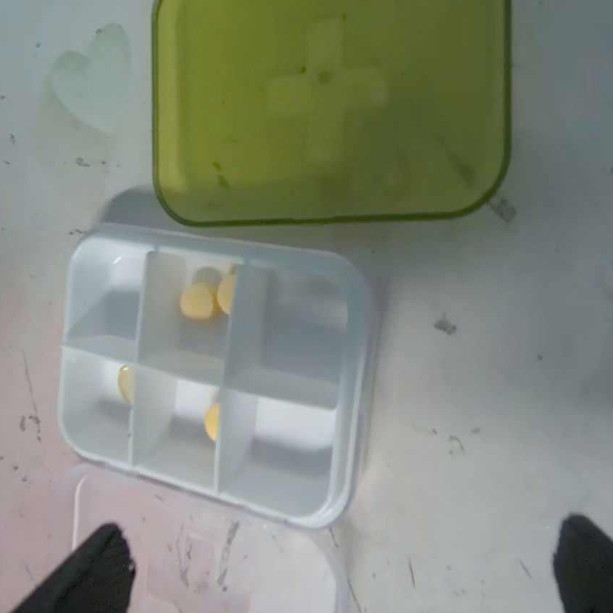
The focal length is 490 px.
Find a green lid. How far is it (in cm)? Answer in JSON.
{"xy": [331, 99], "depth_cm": 13.7}
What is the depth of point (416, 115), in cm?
12.8
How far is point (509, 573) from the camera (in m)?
0.127
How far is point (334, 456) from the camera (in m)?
0.135
